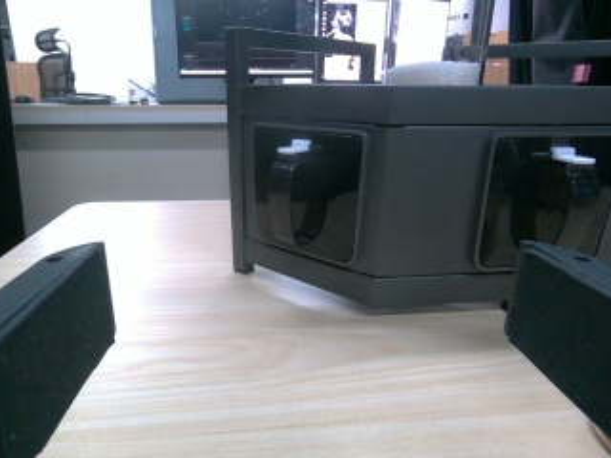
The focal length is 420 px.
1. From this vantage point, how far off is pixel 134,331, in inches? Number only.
7.3
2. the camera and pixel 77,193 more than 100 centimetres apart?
Yep
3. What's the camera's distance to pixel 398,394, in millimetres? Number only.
155
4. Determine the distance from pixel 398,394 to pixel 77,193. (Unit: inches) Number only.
65.1
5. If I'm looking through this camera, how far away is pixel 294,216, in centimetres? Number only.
19.7
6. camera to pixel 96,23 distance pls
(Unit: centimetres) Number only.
248.2
